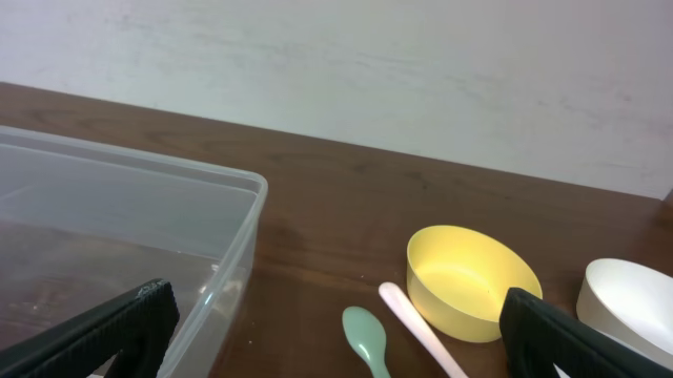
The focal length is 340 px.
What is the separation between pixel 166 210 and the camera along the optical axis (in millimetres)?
315

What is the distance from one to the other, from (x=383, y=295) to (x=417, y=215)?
0.156 m

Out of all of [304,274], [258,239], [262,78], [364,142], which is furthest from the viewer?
[364,142]

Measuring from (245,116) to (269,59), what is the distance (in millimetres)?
111

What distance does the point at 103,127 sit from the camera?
523 millimetres

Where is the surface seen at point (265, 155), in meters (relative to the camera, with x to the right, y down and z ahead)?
(-0.103, -0.048, 0.519)

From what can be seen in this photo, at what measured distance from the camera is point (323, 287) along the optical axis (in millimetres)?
318

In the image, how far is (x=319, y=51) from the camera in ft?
1.756

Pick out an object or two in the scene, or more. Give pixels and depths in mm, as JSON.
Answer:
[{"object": "green spoon", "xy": [367, 338], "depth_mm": 274}, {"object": "yellow bowl", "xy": [470, 282], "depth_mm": 348}, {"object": "pink spoon", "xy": [422, 328], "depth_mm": 286}]

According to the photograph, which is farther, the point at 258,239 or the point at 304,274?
the point at 258,239

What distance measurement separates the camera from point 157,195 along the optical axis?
31.0 cm

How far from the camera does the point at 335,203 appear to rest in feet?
1.447

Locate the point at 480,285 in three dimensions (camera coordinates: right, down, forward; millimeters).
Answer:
(150, 100, 347)

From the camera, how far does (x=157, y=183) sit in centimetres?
30.6

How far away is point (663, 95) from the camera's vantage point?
52.2 cm

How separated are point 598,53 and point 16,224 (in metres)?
0.761

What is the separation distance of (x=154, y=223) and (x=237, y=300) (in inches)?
4.49

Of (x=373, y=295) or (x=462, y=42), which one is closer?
(x=373, y=295)
